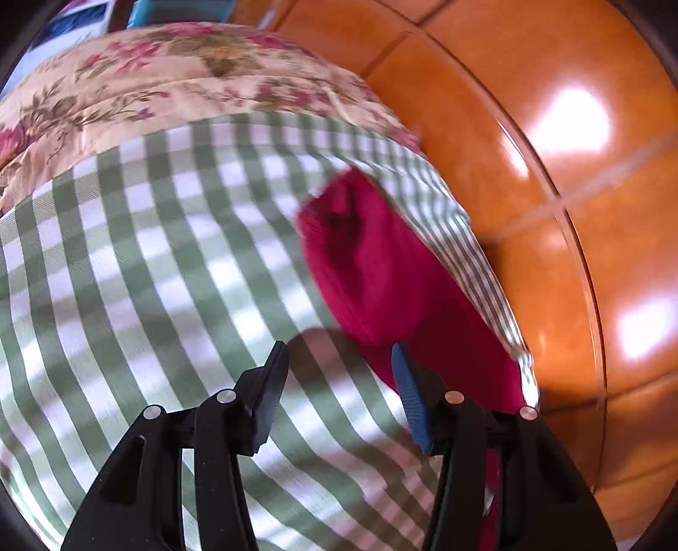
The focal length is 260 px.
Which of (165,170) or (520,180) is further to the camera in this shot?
(520,180)

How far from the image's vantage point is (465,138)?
33.3 cm

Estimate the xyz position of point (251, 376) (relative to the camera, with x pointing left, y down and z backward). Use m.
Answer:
(0.031, 0.034, -0.084)

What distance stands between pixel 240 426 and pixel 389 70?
535 millimetres

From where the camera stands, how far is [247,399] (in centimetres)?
7.0

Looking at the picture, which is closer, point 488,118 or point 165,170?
point 165,170

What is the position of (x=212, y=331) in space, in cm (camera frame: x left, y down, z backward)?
(5.2, 2.1, -9.7)

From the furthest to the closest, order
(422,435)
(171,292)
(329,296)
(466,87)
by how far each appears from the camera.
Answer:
(466,87), (329,296), (171,292), (422,435)

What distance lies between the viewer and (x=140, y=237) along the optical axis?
0.290 feet

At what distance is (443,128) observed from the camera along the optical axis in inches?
13.77

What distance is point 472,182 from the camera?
0.36 m

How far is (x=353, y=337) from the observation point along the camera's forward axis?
0.454ft

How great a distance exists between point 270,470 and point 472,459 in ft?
0.28

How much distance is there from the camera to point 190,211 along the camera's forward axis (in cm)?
10.6

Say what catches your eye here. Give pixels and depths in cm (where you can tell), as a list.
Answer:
- floral quilt (170, 81)
- green checked cloth (140, 271): 8.5 cm

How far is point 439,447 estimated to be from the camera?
2.40 inches

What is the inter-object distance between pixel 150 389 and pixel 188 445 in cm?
3.6

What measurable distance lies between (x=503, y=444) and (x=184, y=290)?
0.13 meters
